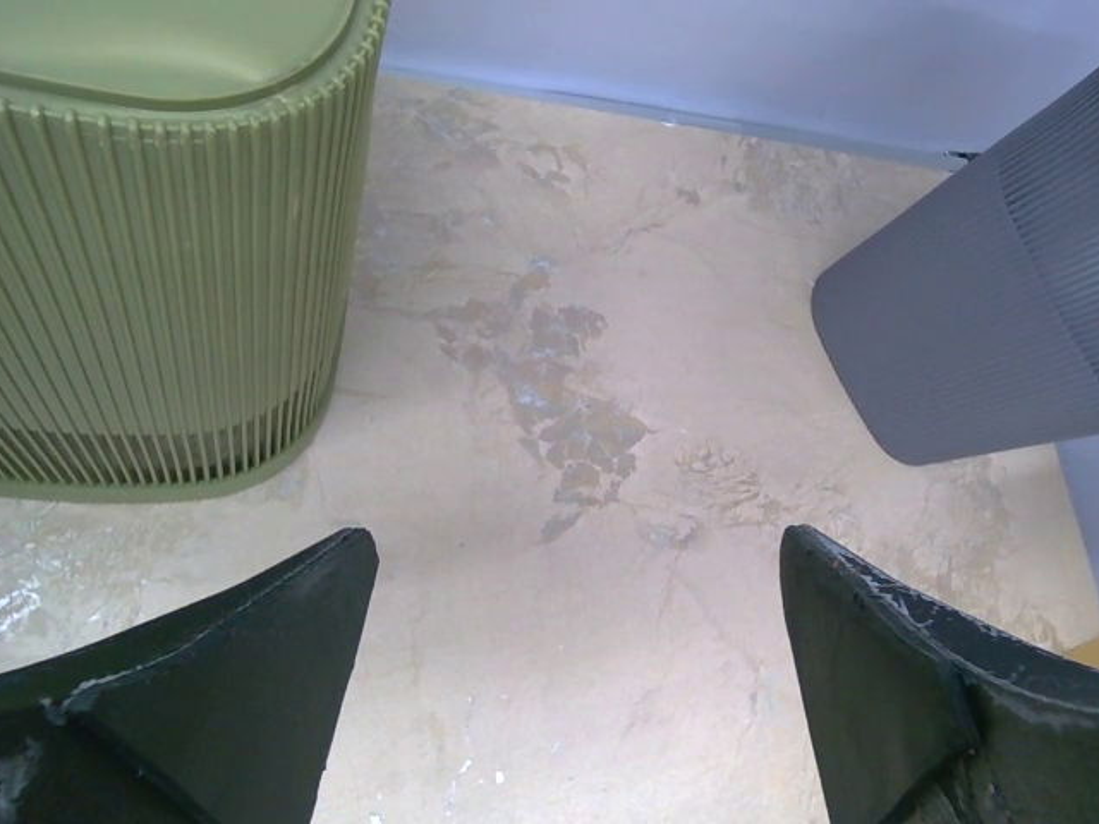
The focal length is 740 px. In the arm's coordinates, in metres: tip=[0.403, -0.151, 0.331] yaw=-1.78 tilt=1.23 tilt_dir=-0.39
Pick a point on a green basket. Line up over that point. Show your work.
Green basket: at (122, 141)
Going straight down, the gripper lands at: (347, 633)
Offset right in the image ≈ -0.095 m
Offset up in the image ≈ 0.076 m
Image right, in the arm's axes = (cos(yaw), sin(yaw)) = (cos(-1.78), sin(-1.78)) = (-0.208, -0.978)
Image up, in the arm's axes = (-sin(yaw), cos(yaw)) = (0.978, -0.208)
Move = offset right · image right + offset up · image up = -0.095 · (-0.208, -0.978) + 0.076 · (0.978, -0.208) = (0.094, 0.077) m
Goal = tip + move = (0.403, -0.151) + (0.094, 0.077) = (0.497, -0.074) m
Length of the move = √(0.094² + 0.077²) = 0.122 m
Lined up before moving (within 0.02 m)? 0.122 ≥ 0.02, so no
